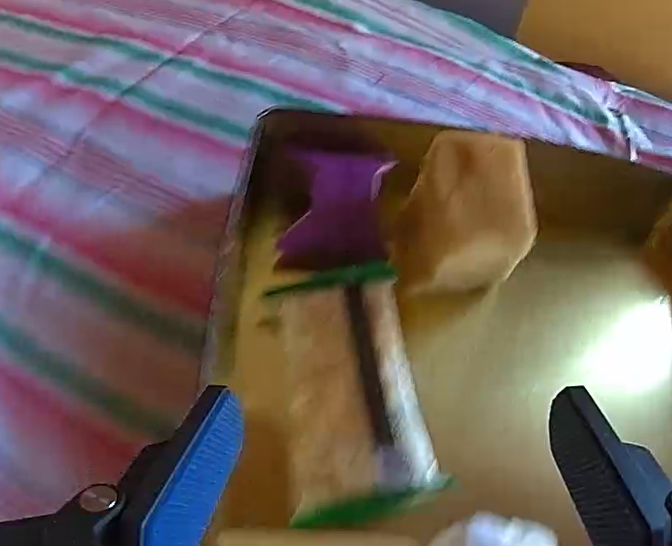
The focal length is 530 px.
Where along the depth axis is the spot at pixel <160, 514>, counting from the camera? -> 0.077m
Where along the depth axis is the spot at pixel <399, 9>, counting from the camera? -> 0.421m
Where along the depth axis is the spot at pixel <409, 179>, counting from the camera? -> 0.283m
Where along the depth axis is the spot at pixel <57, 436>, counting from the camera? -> 0.195m
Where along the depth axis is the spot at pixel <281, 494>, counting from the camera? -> 0.195m
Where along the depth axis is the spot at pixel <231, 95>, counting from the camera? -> 0.337m
